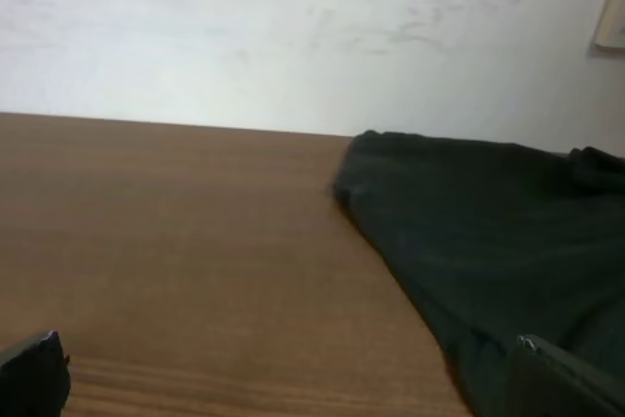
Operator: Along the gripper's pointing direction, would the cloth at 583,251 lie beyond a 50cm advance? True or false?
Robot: False
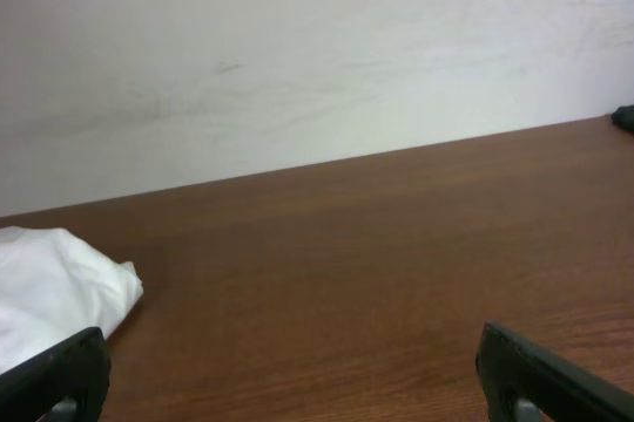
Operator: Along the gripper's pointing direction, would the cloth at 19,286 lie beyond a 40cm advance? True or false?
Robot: False
